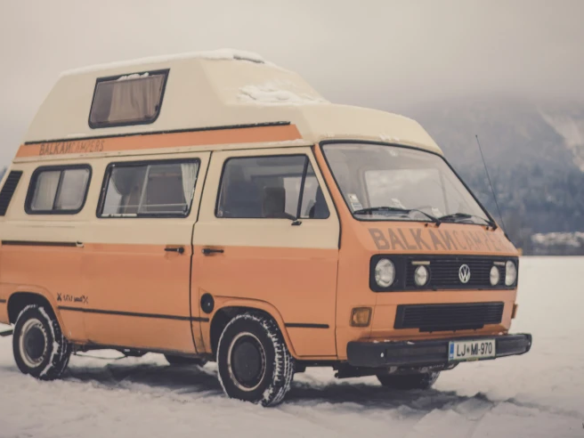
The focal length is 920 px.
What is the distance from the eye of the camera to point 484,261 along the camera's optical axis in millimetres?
8152

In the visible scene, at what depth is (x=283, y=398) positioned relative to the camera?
8189 millimetres

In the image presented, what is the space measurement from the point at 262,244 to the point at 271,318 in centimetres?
66

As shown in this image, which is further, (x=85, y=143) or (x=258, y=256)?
(x=85, y=143)

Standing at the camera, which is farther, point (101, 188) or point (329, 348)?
point (101, 188)

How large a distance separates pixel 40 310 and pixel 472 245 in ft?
15.8

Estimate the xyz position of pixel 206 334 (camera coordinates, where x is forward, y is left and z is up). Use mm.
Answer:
(8435, 783, -1062)

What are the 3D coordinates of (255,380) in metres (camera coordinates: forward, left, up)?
(8.06, 0.32, -1.42)

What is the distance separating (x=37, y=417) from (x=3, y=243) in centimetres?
342

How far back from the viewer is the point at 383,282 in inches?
290

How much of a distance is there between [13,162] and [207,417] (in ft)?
15.5

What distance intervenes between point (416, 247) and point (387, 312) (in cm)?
58

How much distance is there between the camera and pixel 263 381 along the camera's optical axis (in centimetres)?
795

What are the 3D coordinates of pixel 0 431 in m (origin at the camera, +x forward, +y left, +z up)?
(6.96, 2.23, -1.62)

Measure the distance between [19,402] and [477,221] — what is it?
4.51 meters

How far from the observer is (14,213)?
10.5 m

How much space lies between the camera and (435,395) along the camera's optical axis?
29.7ft

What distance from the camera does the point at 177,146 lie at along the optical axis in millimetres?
8941

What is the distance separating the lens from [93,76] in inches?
403

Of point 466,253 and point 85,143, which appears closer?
point 466,253

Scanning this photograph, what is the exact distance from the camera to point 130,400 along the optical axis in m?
8.55
